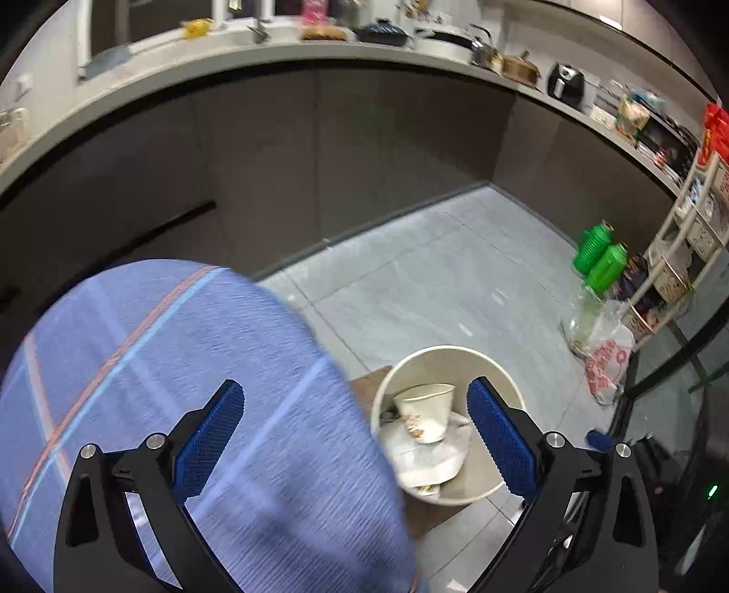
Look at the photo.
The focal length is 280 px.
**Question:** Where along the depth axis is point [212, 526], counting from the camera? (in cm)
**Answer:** Maybe 12.1 centimetres.

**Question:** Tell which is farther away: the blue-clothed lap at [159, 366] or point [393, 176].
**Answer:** Point [393, 176] is deeper.

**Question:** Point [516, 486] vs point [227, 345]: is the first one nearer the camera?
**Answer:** yes

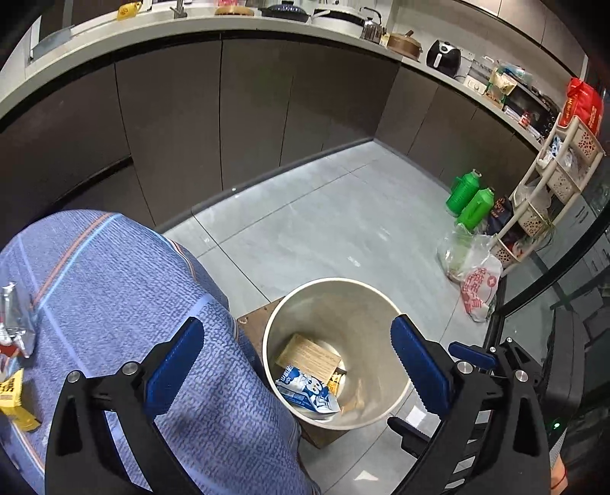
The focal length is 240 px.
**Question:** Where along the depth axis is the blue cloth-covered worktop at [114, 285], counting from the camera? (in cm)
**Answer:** Maybe 15.3 centimetres.

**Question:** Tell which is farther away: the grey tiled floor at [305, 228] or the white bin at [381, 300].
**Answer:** The grey tiled floor is deeper.

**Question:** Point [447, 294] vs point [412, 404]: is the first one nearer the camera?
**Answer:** no

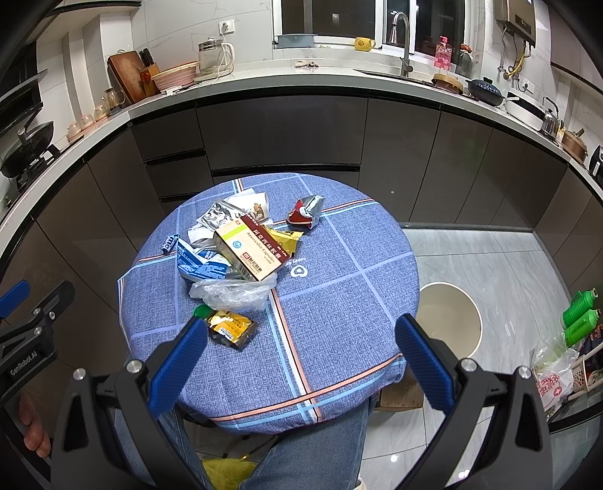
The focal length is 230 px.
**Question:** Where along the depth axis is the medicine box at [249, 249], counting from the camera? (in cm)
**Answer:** Maybe 34.7 centimetres.

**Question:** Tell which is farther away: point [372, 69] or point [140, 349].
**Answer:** Point [372, 69] is deeper.

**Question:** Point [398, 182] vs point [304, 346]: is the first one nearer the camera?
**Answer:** no

